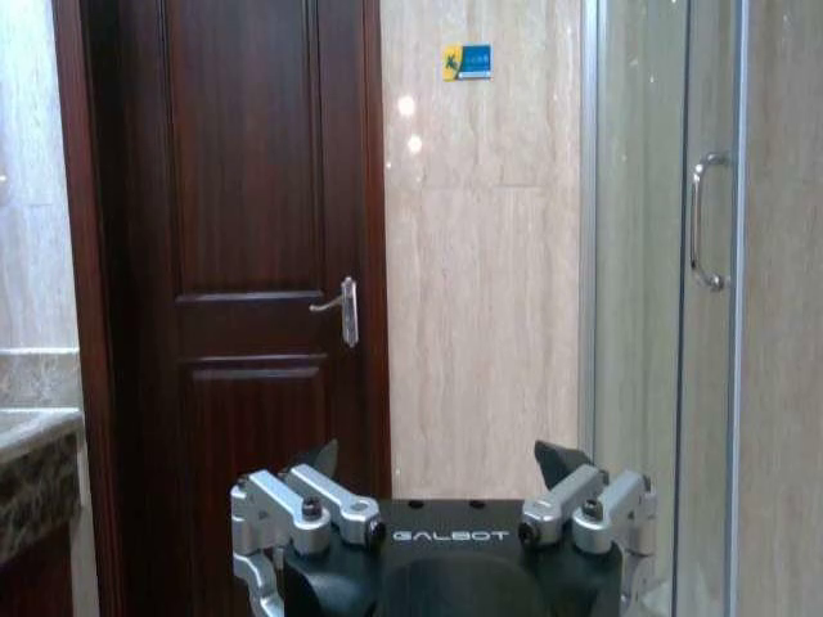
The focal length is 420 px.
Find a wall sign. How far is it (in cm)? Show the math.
Location: (464, 61)
Endpoints: (444, 62), (490, 62)
Size in the image = 490 - 444 = 46 px
Actual size: about 11.9 cm
Depth = focal length * actual size / size in the image = 420 * 11.9 / 46 = 108.7 cm
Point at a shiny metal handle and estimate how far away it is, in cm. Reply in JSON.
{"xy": [347, 301], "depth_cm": 117.6}
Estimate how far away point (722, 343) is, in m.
0.653
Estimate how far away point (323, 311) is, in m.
1.193
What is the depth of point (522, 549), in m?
0.129
